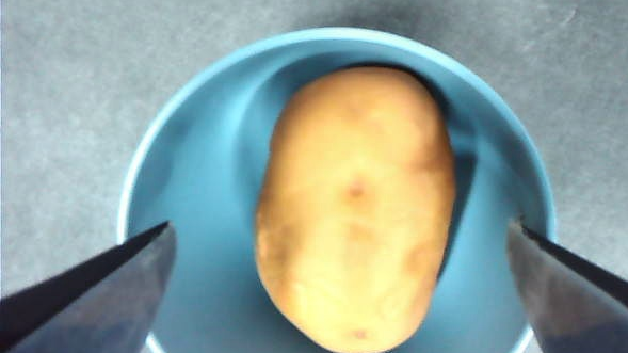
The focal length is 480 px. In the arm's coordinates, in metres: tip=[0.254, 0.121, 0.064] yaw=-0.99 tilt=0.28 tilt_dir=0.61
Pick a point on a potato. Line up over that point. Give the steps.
Potato: pixel (354, 207)
Going straight down, the gripper lands at: (349, 234)
Offset right in the picture ≈ 0.001 m
Offset up in the picture ≈ 0.009 m
Picture right, in the arm's axes = (cos(yaw), sin(yaw)) = (cos(-0.99), sin(-0.99)) = (0.549, -0.836)
Picture up, in the arm's axes = (-sin(yaw), cos(yaw)) = (0.836, 0.549)
Move = offset right × picture right + offset up × picture up = 0.001 × (0.549, -0.836) + 0.009 × (0.836, 0.549) = (0.008, 0.004) m
Goal = tip + move = (0.254, 0.121) + (0.008, 0.004) = (0.262, 0.125) m
Length of the move = √(0.008² + 0.004²) = 0.009 m
Already lined up (within 0.02 m)? 0.009 < 0.02, so yes
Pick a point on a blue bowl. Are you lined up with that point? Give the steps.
Blue bowl: pixel (202, 154)
Going straight down, the gripper lands at: (349, 234)
Offset right in the picture ≈ -0.047 m
Offset up in the picture ≈ 0.019 m
Picture right, in the arm's axes = (cos(yaw), sin(yaw)) = (cos(-0.99), sin(-0.99)) = (0.549, -0.836)
Picture up, in the arm's axes = (-sin(yaw), cos(yaw)) = (0.836, 0.549)
Move = offset right × picture right + offset up × picture up = -0.047 × (0.549, -0.836) + 0.019 × (0.836, 0.549) = (-0.010, 0.050) m
Goal = tip + move = (0.254, 0.121) + (-0.010, 0.050) = (0.244, 0.171) m
Length of the move = √((-0.010)² + 0.050²) = 0.051 m
Lined up (within 0.02 m)? 0.051 ≥ 0.02, so no
